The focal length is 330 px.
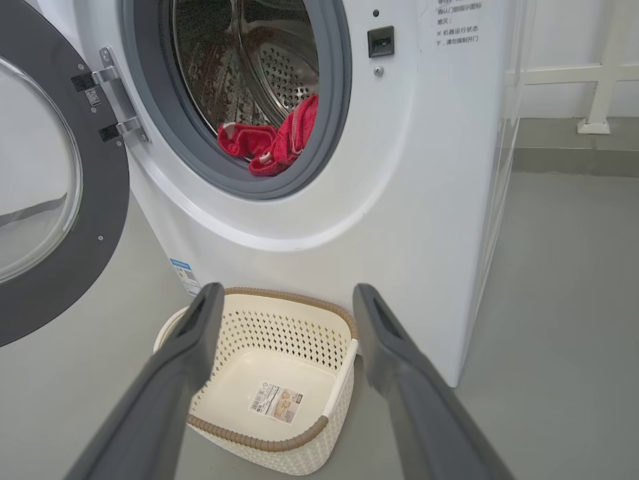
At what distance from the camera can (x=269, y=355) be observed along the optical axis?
0.570 meters

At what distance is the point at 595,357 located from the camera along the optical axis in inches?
19.52

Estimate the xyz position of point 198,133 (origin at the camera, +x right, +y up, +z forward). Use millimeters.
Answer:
(-189, 166, 491)

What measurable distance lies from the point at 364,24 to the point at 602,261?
629mm

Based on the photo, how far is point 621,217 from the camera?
723mm

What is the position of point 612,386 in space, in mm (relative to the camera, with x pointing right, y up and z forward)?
(378, -189, 461)

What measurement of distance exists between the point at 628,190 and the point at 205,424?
37.96 inches

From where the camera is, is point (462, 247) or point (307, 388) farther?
point (307, 388)

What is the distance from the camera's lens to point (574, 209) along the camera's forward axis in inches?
30.28

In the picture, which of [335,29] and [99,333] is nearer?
[335,29]

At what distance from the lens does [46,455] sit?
0.467 metres

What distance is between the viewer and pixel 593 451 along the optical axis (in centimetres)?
40.4

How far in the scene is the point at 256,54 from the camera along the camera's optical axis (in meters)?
0.645

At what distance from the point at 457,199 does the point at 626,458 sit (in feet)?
1.209

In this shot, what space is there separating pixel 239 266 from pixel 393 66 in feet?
1.251

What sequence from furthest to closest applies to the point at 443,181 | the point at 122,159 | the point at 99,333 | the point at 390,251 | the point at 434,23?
1. the point at 99,333
2. the point at 122,159
3. the point at 390,251
4. the point at 443,181
5. the point at 434,23

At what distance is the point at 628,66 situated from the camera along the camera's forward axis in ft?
2.652

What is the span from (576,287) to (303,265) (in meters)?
0.474

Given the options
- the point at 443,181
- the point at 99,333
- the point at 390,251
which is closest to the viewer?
the point at 443,181

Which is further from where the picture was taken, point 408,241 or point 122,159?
point 122,159

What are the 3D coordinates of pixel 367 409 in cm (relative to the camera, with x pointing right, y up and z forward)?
(6.7, -24.0, 47.9)

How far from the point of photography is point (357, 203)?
0.372m

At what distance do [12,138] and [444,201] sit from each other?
51.2cm
